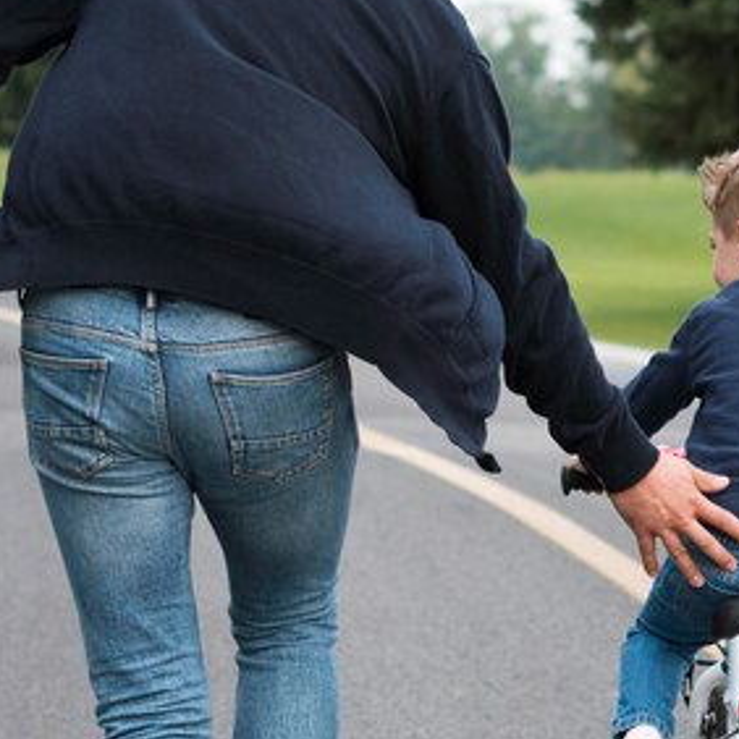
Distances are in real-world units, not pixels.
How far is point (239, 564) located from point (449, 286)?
58 cm

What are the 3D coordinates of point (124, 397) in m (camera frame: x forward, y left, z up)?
(4.01, 0.36, -0.04)

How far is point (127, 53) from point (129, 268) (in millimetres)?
314

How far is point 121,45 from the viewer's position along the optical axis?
4.00 m

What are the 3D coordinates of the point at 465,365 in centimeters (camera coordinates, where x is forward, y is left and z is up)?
(407, -14, 1)

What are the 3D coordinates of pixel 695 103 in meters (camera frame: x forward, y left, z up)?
(30.78, -3.68, 3.00)

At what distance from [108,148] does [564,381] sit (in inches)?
31.7

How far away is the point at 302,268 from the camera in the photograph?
3.98 metres

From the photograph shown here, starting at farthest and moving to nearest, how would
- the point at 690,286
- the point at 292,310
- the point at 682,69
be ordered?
the point at 690,286, the point at 682,69, the point at 292,310

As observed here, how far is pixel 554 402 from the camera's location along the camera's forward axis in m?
4.26

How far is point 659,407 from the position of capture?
467cm

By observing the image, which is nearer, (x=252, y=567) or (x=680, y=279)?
(x=252, y=567)

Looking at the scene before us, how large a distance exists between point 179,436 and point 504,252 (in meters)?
0.57

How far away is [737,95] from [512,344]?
2705 centimetres

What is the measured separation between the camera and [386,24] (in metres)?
4.01

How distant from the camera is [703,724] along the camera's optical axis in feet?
15.7

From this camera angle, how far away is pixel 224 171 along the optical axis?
13.0 ft

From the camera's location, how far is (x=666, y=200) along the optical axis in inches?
2962

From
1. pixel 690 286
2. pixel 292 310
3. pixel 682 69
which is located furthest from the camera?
pixel 690 286

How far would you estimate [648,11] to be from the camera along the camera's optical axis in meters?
30.1

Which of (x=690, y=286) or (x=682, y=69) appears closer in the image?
(x=682, y=69)

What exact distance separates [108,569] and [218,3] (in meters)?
0.86
